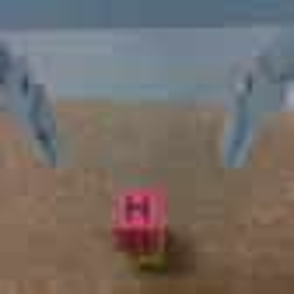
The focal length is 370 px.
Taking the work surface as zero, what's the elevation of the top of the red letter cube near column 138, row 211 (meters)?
It reaches 0.069 meters.

